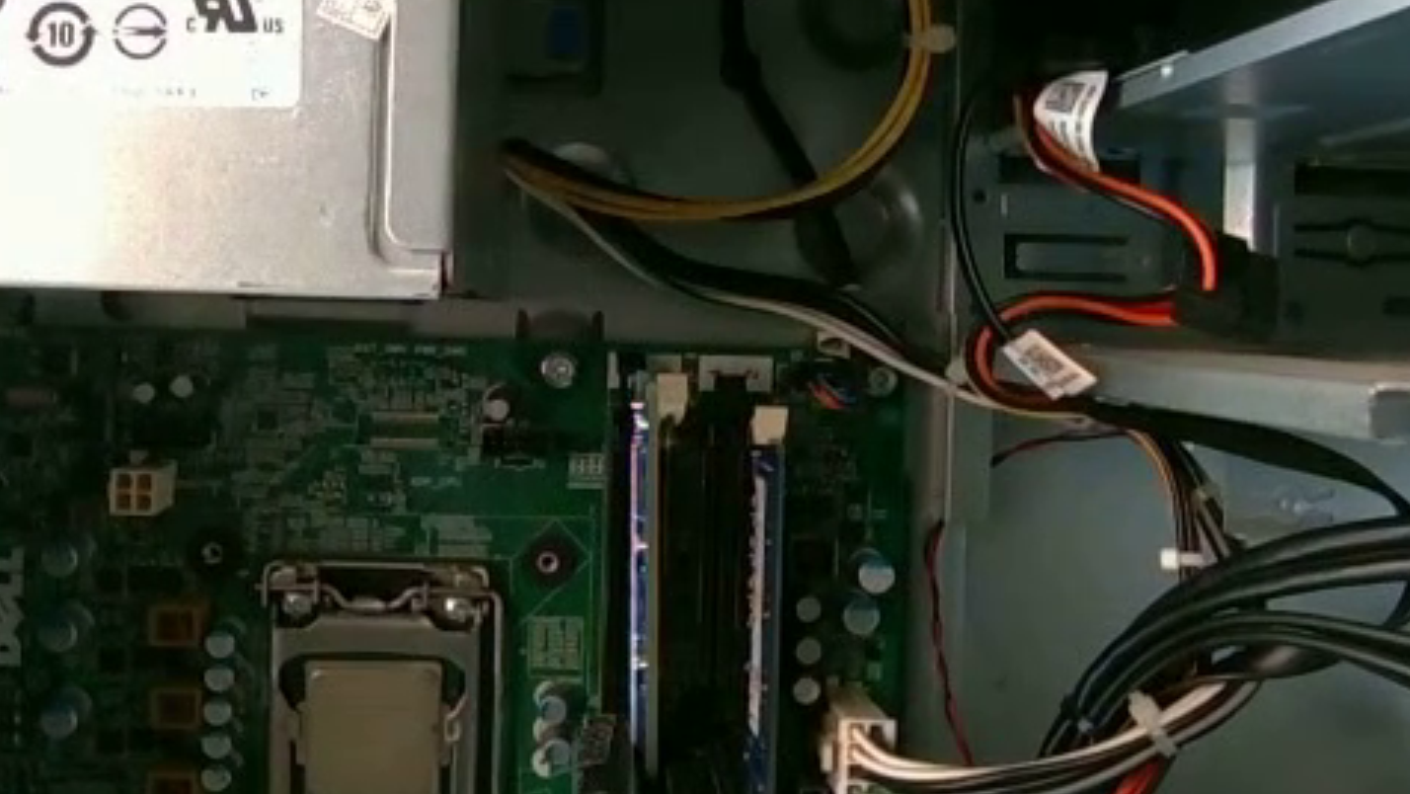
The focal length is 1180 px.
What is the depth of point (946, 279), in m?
0.27
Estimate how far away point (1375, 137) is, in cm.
23.7
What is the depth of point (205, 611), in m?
0.26
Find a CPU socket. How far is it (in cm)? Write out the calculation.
Pixel: (383, 662)
Edges: (271, 709), (487, 709)
Size in pixels = 487 − 271 = 216 px
Actual size ≈ 4.7 cm
Distance from the camera = focal length × actual size ÷ size in pixels = 1180 × 4.7 ÷ 216 = 25.7 cm
